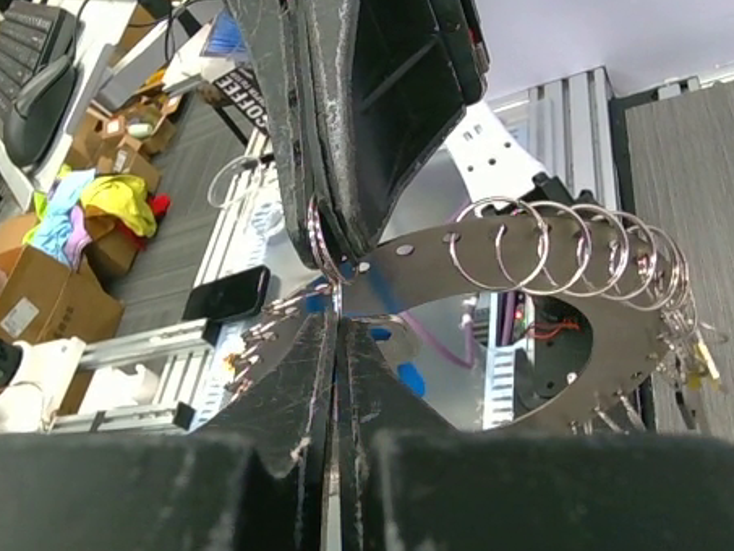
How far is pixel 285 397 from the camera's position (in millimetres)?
94

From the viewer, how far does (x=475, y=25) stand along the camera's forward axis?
0.19 m

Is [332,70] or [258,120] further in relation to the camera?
[258,120]

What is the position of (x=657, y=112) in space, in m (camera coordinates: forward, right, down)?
(0.667, 0.304, -0.171)

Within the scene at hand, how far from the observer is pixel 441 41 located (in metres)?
0.19

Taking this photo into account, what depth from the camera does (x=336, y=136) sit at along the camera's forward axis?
0.14 metres

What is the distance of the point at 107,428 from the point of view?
0.81 m

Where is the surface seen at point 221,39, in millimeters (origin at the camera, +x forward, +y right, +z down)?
(828, -195, -314)

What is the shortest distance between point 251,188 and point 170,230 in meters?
1.92

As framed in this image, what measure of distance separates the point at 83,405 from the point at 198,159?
229.1 cm

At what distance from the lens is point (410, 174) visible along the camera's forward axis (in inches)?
6.68

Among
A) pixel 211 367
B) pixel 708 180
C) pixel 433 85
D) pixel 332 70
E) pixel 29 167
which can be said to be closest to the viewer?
pixel 332 70

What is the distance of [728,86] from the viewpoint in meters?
0.64

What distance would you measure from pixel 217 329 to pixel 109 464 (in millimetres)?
815

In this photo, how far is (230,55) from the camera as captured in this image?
2.790 feet

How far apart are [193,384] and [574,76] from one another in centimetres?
60.4

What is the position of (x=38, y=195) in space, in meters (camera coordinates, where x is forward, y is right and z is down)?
(0.502, -0.267, -0.065)

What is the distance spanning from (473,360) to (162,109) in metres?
3.22

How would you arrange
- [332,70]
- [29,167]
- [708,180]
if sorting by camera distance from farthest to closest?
1. [708,180]
2. [29,167]
3. [332,70]

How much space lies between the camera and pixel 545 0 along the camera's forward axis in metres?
0.69

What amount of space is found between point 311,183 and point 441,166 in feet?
2.19

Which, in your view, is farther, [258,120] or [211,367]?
[258,120]

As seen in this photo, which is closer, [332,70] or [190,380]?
[332,70]
